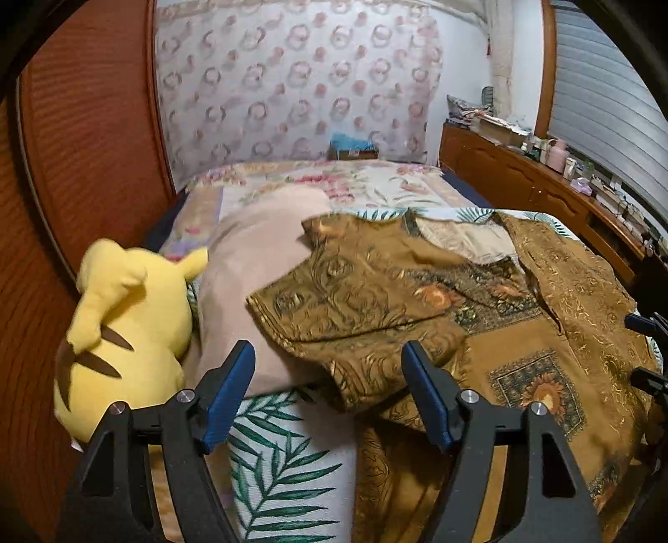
Input: What's the distance from my viewpoint to the point at column 436, row 73? (Unit: meters)
Output: ~1.457 m.
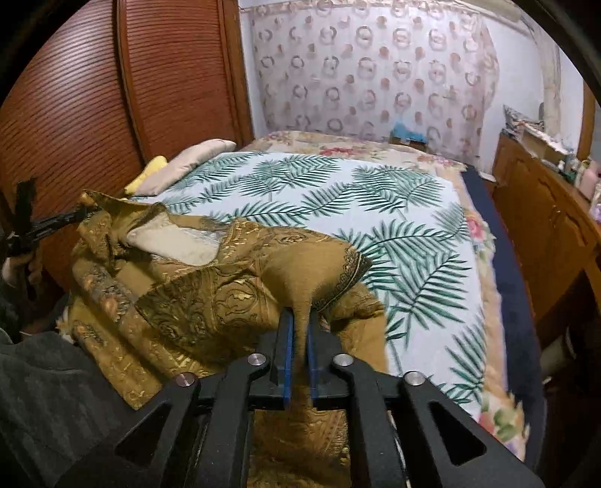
Input: What's the distance from my viewpoint to the point at column 348, row 147? (Unit: meters)
Output: ~1.254 m.
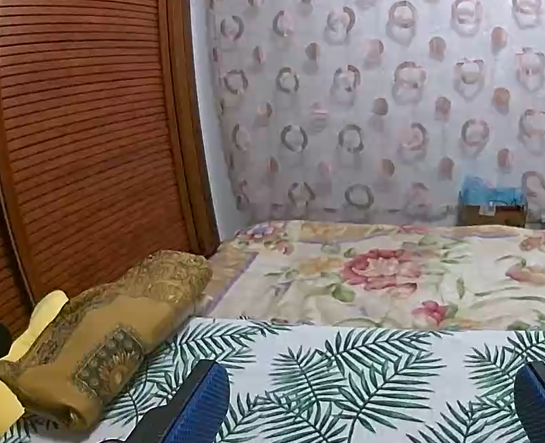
Input: What's the distance from my viewpoint to the point at column 377, row 397? (Unit: meters)
Output: ~0.334 m.
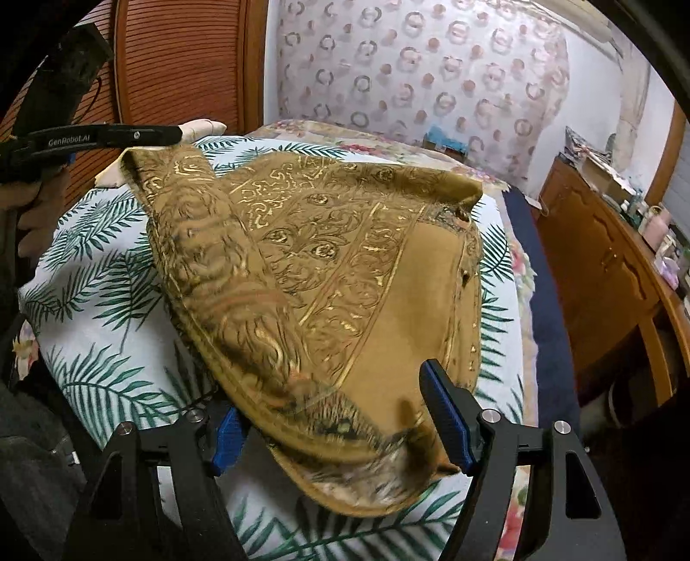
Input: What's the distance from my viewpoint to the point at column 297, row 80? (Unit: meters)
Output: ~1.660 m.
